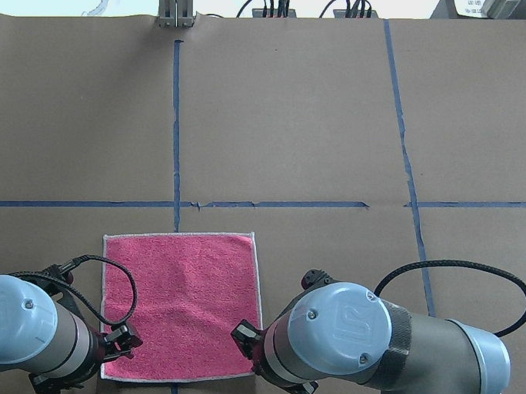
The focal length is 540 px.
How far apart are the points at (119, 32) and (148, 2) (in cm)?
22.0
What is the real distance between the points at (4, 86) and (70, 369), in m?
0.624
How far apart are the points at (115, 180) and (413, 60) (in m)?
0.605
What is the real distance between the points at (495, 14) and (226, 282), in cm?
79.9
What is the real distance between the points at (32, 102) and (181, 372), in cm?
55.8
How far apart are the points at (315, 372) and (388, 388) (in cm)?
6.5
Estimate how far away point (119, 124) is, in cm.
94.9
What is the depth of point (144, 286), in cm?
84.1
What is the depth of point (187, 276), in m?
0.847
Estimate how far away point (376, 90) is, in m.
0.985
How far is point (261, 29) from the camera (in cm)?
102.9
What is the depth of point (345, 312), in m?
0.445
